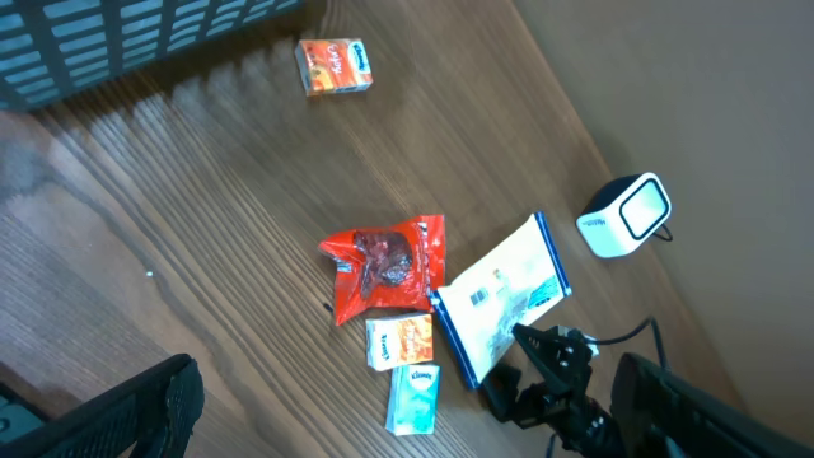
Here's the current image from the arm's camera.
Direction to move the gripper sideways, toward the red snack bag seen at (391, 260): left.
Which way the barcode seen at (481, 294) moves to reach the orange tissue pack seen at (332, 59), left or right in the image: left.
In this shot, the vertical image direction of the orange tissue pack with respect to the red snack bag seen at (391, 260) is up.
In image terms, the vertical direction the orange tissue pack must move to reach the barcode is down.
